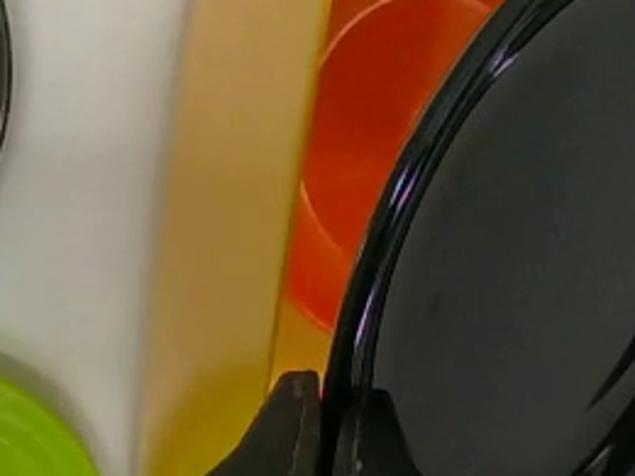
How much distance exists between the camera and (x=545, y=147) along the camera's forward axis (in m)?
0.153

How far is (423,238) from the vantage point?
14.0cm

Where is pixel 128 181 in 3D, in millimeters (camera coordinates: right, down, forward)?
(-57, -17, 298)

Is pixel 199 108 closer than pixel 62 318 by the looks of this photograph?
Yes

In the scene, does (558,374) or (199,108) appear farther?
(199,108)

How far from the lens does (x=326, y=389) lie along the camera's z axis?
0.136 metres

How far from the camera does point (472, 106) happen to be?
0.135m

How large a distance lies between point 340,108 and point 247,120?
99 mm

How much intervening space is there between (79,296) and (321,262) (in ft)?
0.256

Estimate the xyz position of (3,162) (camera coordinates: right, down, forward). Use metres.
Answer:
(-0.089, -0.021, 0.280)

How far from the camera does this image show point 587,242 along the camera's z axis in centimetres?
17.3

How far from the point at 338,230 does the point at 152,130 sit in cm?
7.1

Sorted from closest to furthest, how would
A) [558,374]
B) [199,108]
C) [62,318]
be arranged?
1. [558,374]
2. [199,108]
3. [62,318]

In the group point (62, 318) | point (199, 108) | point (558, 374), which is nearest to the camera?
point (558, 374)

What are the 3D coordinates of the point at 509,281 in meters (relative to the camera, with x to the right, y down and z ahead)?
(0.033, 0.008, 0.162)

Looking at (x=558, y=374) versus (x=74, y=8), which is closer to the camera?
(x=558, y=374)

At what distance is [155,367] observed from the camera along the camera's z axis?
30.1 cm

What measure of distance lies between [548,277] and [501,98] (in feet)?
0.138

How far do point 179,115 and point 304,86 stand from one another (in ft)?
0.362

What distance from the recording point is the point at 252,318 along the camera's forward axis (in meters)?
0.206

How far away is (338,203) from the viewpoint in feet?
1.065

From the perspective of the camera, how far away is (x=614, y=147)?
0.547 ft

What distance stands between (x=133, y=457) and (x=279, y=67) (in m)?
0.163
